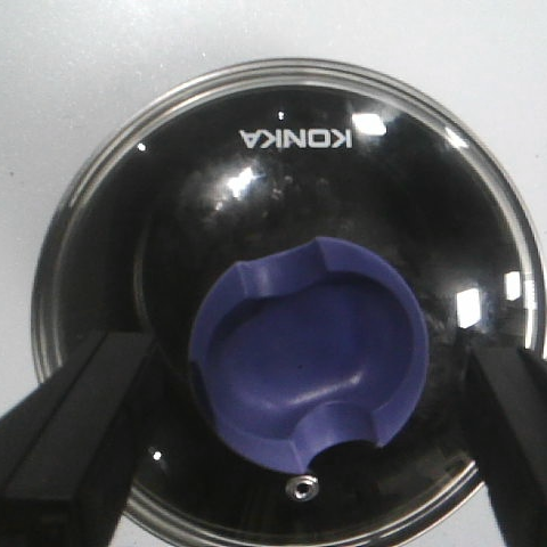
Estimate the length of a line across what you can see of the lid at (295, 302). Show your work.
Real size ≈ 17.3 cm
Opposite edges: (33, 302), (545, 302)
Size in pixels = 545 - 33 = 512 px
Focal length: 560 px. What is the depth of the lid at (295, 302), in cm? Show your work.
Depth = focal length * real size / size in pixels = 560 * 17.3 / 512 = 18.9 cm
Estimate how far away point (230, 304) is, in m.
0.14
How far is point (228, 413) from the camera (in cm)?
14.1
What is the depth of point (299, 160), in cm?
17.5
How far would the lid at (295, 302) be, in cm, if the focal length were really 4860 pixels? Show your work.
Depth = focal length * real size / size in pixels = 4860 * 17.3 / 512 = 164.2 cm
